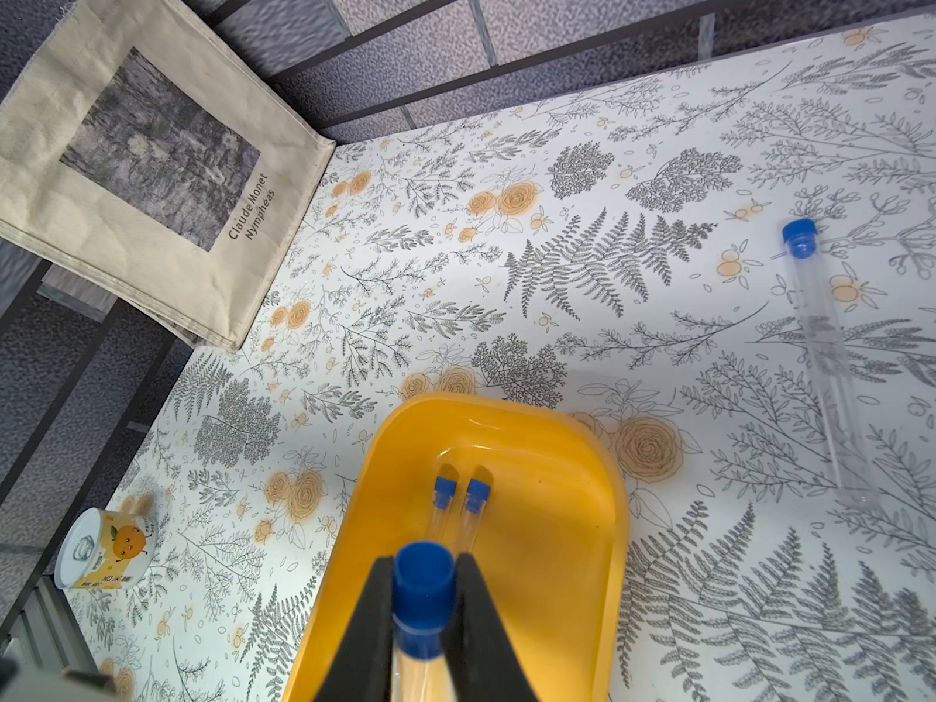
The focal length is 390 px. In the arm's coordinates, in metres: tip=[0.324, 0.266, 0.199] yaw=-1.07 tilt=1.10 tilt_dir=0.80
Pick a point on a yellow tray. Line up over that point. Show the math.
Yellow tray: pixel (549, 578)
Spot straight below the gripper: (577, 603)
Error right in the image ≈ -0.013 m
Error up in the image ≈ 0.013 m
Image right, in the arm's axes = (cos(yaw), sin(yaw)) = (cos(-1.07), sin(-1.07)) = (0.480, -0.877)
Image up, in the arm's axes = (-sin(yaw), cos(yaw)) = (0.877, 0.480)
Move = error right · image right + error up · image up = -0.013 · (0.480, -0.877) + 0.013 · (0.877, 0.480) = (0.005, 0.018) m
Target = tip + move = (0.324, 0.266) + (0.005, 0.018) = (0.329, 0.284) m
Distance to move = √(0.005² + 0.018²) = 0.019 m
Lined up already (within 0.02 m)? 0.019 < 0.02, so yes
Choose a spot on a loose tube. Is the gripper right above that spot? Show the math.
Loose tube: pixel (825, 340)
Spot straight below the gripper: (577, 603)
Error right in the image ≈ 0.162 m
Error up in the image ≈ 0.121 m
Image right, in the arm's axes = (cos(yaw), sin(yaw)) = (cos(-1.07), sin(-1.07)) = (0.480, -0.877)
Image up, in the arm's axes = (-sin(yaw), cos(yaw)) = (0.877, 0.480)
Move = error right · image right + error up · image up = 0.162 · (0.480, -0.877) + 0.121 · (0.877, 0.480) = (0.184, -0.084) m
Target = tip + move = (0.324, 0.266) + (0.184, -0.084) = (0.508, 0.182) m
Distance to move = √(0.184² + (-0.084)²) = 0.202 m
Lined up (within 0.02 m)? 0.202 ≥ 0.02, so no
